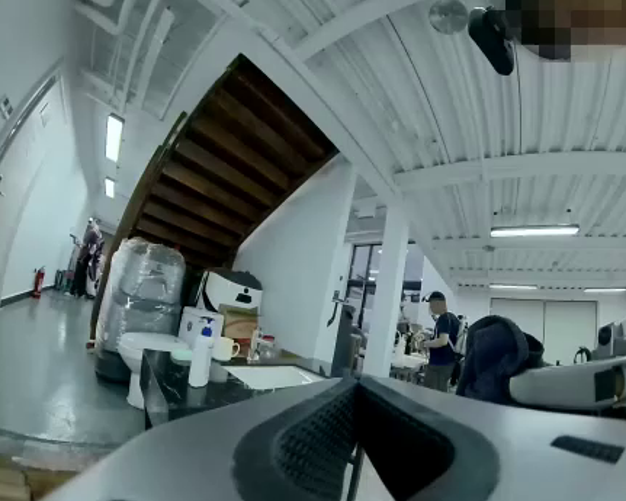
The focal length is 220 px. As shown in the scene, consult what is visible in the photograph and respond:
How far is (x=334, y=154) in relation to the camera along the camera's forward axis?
7.059ft

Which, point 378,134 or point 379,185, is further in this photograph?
point 379,185

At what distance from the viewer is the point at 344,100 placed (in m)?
1.658

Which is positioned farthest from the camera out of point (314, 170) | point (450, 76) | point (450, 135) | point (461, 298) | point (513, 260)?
point (461, 298)

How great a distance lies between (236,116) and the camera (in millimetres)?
1747

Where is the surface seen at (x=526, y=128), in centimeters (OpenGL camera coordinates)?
(177.4, 114.0, -123.7)

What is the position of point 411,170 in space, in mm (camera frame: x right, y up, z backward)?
(1102, 946, -2293)

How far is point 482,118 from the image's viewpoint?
138.7 centimetres

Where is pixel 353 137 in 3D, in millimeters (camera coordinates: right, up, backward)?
(329, 1005, -1812)

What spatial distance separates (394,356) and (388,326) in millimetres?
603

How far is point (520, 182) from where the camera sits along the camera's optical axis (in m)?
1.760

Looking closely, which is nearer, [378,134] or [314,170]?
[378,134]

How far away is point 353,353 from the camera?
242.5cm

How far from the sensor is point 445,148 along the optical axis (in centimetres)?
185.5

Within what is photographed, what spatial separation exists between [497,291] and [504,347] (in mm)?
5953

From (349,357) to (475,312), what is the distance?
13.115 feet

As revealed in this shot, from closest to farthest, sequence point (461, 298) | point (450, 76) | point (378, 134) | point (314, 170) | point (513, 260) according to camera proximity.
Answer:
1. point (450, 76)
2. point (378, 134)
3. point (314, 170)
4. point (513, 260)
5. point (461, 298)

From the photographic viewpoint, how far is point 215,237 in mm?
2758

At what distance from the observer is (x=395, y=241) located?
2.475m

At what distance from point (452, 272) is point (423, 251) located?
161.1 cm

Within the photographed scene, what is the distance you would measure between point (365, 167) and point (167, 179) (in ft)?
6.682

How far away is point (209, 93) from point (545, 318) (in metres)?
7.281

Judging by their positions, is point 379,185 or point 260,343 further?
point 379,185
